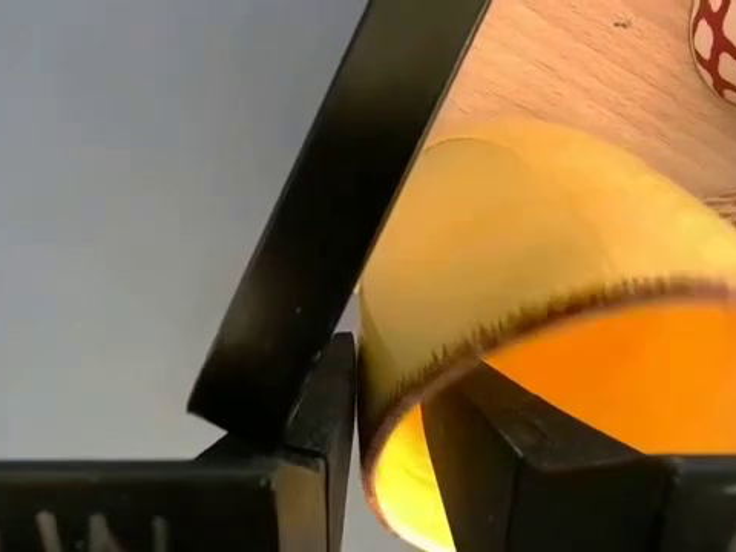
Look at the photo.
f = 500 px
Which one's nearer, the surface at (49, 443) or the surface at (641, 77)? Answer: the surface at (641, 77)
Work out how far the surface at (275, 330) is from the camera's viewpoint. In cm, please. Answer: 5.8 centimetres
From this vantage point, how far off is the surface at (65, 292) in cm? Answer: 22.1 centimetres
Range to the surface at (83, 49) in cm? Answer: 20.9 centimetres
